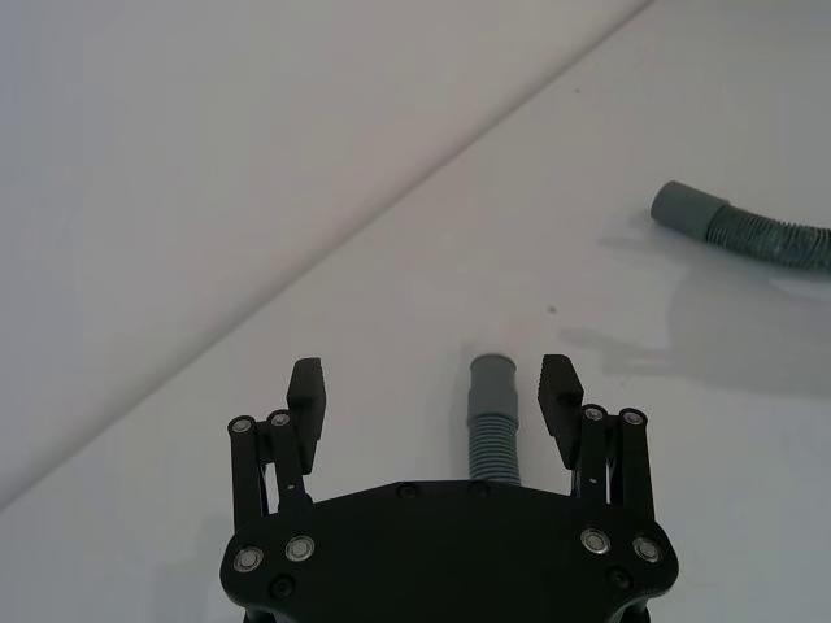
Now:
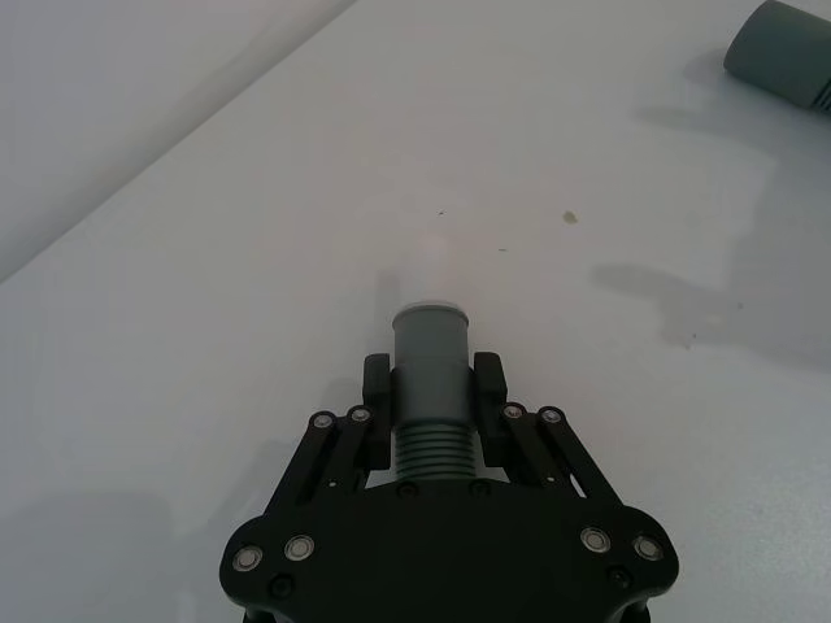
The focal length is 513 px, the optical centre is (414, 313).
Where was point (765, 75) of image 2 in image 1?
[676, 222]
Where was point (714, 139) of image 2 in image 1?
[647, 260]
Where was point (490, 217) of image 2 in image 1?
[499, 309]
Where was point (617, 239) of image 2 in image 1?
[577, 319]
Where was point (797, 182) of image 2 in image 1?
[701, 284]
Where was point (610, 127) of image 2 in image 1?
[578, 255]
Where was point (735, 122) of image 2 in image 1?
[662, 249]
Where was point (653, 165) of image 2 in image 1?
[604, 277]
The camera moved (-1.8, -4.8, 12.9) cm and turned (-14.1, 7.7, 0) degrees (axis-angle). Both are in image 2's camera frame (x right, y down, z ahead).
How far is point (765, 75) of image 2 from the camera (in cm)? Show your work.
In image 1: (676, 222)
Lens distortion: small
Without the rotation = (676, 222) rotated by (14.1, -7.7, 0) degrees = (610, 93)
Disparity in x = 610 - 765 = -155 px
Pixels from centre = 610 - 414 = 196 px
Depth = (focal length * move right - pixels from centre * move ahead) / disparity = (513 * (-1.8) - 196 * 12.9) / (-155) = (-923.4 - 2528.4) / (-155) = -3451.8 / (-155) = 22.3 cm
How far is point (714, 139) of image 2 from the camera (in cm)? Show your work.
In image 1: (647, 260)
Lens distortion: small
Without the rotation = (647, 260) rotated by (14.1, -7.7, 0) degrees = (578, 132)
Disparity in x = 578 - 714 = -136 px
Pixels from centre = 578 - 414 = 164 px
Depth = (focal length * move right - pixels from centre * move ahead) / disparity = (513 * (-1.8) - 164 * 12.9) / (-136) = (-923.4 - 2115.6) / (-136) = -3039 / (-136) = 22.3 cm
